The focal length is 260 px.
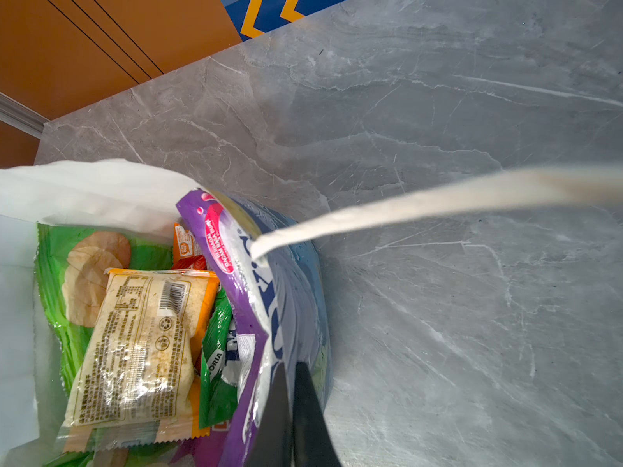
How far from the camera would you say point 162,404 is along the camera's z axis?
15.6cm

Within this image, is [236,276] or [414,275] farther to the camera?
[414,275]

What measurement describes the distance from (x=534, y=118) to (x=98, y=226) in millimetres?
456

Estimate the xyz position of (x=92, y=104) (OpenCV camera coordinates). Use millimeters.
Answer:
(-528, -293, 586)

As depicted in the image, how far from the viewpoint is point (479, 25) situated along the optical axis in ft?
1.186

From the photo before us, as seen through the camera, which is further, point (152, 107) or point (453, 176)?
point (152, 107)

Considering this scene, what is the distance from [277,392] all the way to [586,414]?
0.316m

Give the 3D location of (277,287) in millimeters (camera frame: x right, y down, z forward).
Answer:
(-16, 23, 119)

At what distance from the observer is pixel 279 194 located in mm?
384

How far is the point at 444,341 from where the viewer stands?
289 mm

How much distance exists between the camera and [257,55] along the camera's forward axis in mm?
466

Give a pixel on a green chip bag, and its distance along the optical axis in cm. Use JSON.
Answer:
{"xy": [56, 259], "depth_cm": 16.8}

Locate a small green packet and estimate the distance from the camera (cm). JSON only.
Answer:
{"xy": [216, 364], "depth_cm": 17.2}

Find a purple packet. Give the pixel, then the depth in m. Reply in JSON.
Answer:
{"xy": [226, 242], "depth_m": 0.118}

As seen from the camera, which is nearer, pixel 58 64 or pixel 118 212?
pixel 118 212

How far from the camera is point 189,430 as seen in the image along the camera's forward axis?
15.9cm

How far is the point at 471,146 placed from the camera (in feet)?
1.075

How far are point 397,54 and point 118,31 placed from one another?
0.515 meters

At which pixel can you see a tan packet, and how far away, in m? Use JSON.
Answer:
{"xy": [137, 347], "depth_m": 0.157}

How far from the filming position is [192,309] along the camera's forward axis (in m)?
0.174

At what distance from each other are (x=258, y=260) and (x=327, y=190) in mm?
260
